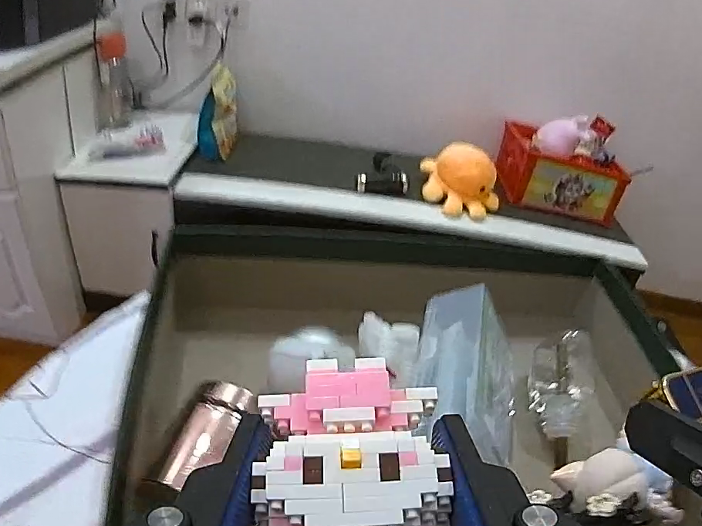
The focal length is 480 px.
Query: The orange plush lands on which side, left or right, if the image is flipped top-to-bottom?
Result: right
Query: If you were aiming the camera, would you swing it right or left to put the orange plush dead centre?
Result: right
